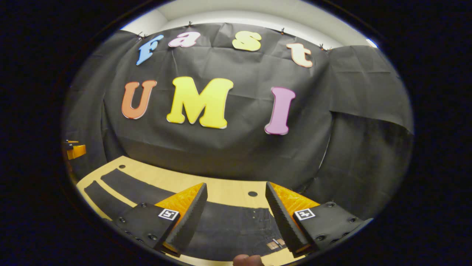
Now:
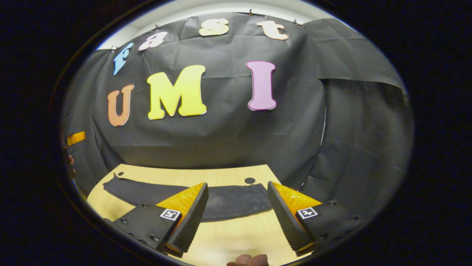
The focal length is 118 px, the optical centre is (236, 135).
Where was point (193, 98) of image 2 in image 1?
[217, 111]
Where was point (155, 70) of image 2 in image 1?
[183, 73]
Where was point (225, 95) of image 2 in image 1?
[246, 115]
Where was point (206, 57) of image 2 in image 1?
[235, 72]
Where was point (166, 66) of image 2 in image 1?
[195, 72]
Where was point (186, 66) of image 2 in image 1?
[214, 77]
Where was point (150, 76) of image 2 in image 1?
[176, 78]
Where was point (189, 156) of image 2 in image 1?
[198, 164]
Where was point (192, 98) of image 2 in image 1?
[215, 111]
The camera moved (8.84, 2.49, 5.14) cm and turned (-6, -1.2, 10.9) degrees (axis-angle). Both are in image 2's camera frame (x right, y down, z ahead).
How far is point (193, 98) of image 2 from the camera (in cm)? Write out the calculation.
Same point in image 1: (217, 111)
Lens distortion: too large to triangulate
Estimated depth: about 50.1 cm
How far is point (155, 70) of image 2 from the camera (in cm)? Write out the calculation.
Same point in image 1: (183, 73)
Lens distortion: too large to triangulate
Estimated depth: about 42.7 cm
